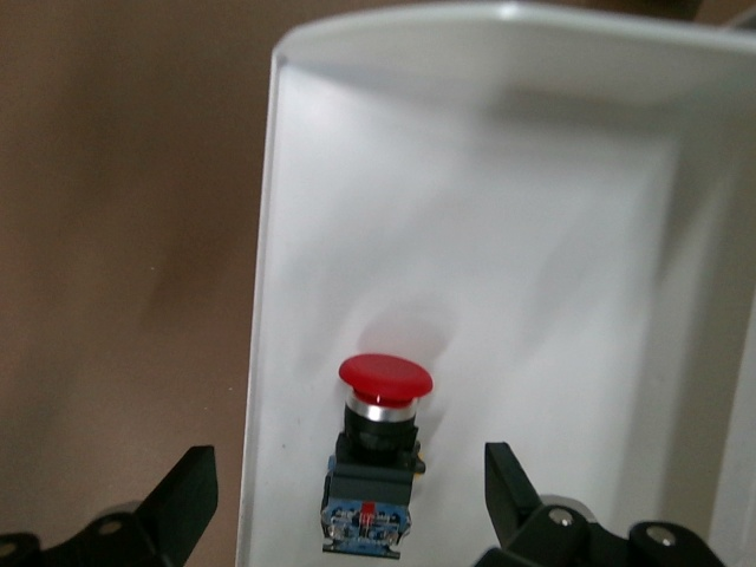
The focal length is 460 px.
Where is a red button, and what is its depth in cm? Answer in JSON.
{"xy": [386, 380], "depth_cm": 18.4}
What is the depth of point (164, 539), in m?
0.114
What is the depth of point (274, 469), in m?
0.210
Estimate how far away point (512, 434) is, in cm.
21.6
